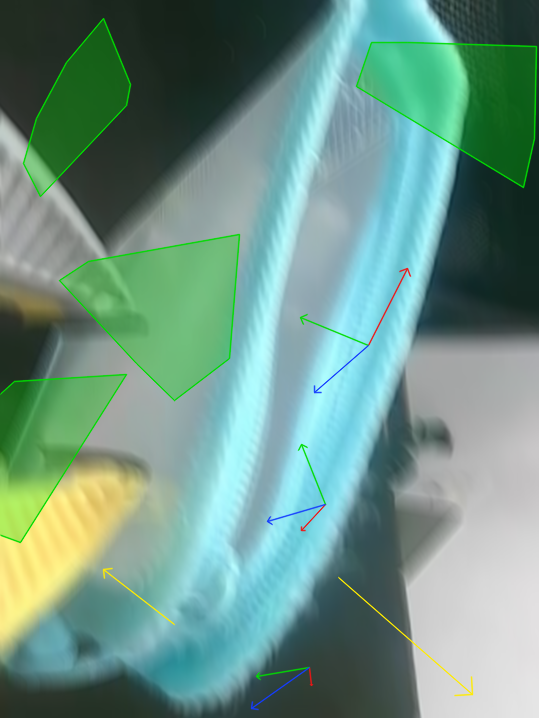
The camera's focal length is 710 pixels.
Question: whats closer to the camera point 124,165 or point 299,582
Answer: point 299,582

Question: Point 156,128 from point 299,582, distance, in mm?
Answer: 304

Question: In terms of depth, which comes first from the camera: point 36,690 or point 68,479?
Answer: point 68,479

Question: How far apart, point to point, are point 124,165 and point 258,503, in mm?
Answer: 267

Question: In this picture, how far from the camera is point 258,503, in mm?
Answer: 131

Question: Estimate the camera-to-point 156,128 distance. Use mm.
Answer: 376

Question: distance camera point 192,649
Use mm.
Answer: 130

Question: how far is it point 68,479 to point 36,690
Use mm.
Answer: 231

